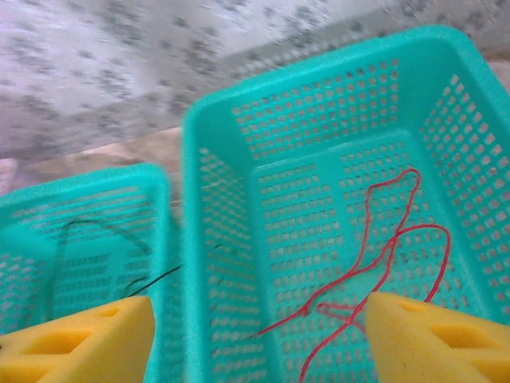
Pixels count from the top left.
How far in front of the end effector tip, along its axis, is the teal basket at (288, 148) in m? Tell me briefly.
Still 0.279 metres.

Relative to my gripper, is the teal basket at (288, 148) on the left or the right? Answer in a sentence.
For the teal basket at (288, 148), it's right.

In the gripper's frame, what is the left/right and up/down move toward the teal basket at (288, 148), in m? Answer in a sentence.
The gripper should go 0.037 metres to the right and 0.036 metres down.

